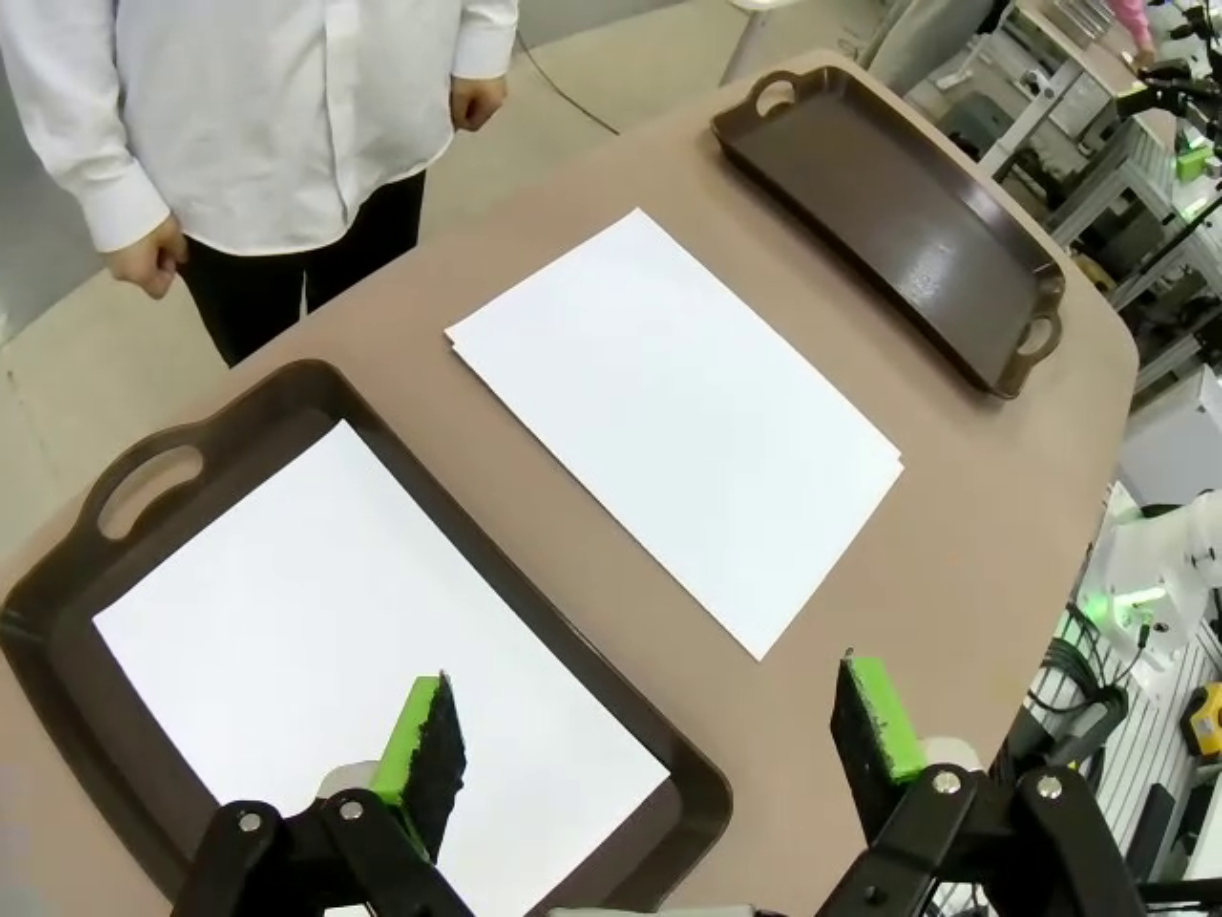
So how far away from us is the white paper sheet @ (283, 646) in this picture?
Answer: 0.359 meters
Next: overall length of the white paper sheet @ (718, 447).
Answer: 0.306 meters
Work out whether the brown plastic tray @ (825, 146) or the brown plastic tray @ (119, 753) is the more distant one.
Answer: the brown plastic tray @ (825, 146)
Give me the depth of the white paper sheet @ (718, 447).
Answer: 0.489 meters
